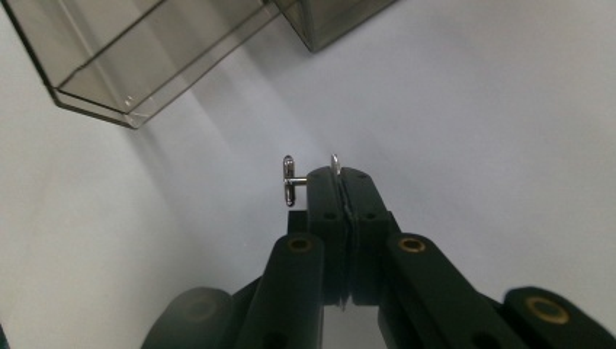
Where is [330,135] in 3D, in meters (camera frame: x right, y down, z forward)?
(0.010, -0.016, 0.135)

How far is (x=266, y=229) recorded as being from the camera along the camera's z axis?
5.27 inches

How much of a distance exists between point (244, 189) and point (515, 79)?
121 mm

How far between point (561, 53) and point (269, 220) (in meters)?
0.137

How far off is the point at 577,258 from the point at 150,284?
172 millimetres

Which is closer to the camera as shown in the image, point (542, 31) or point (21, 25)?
point (21, 25)

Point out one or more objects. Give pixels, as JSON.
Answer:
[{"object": "small silver cufflink", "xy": [291, 179]}]

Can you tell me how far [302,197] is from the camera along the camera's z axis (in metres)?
0.138

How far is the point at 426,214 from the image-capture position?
126mm

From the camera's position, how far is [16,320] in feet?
0.473

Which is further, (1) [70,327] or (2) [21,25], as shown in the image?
(1) [70,327]

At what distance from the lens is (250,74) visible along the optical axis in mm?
143

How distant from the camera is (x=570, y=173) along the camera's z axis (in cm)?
12.1

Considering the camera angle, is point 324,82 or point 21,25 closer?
point 21,25

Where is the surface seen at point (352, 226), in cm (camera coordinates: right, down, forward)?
(1.1, 1.3, 7.9)

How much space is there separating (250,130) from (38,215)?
0.363 ft

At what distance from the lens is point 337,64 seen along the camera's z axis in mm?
138

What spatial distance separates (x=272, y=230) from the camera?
5.25 inches
